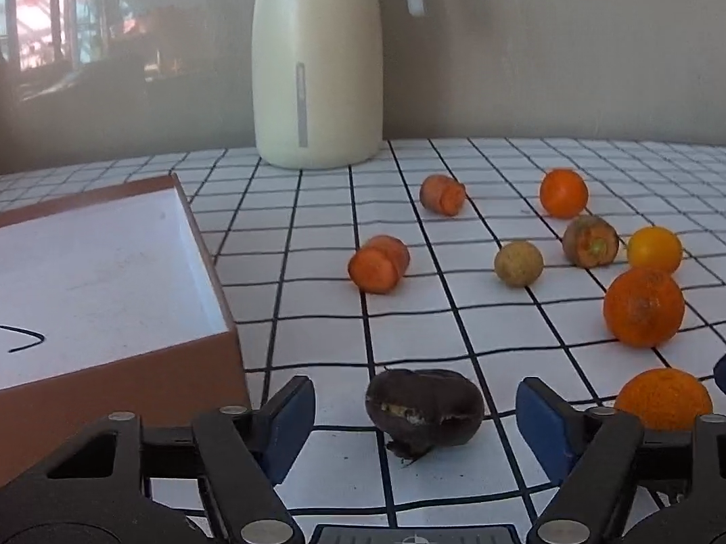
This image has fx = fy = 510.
The dark wrinkled fruit seen at [423, 411] or the cream thermos jug seen at [319, 42], farther from camera?
The cream thermos jug
Quick one: depth of the shallow brown box seen at [78, 387] in cm? Write numbers in words.
Fourteen centimetres
gripper aperture needed for the dark wrinkled fruit seen at [423, 411] in cm? Write numbers in words.
Four centimetres
How far from the cream thermos jug seen at [319, 42] is the dark wrinkled fruit seen at [423, 411] in cm? Write numbers in words.
Thirty-seven centimetres
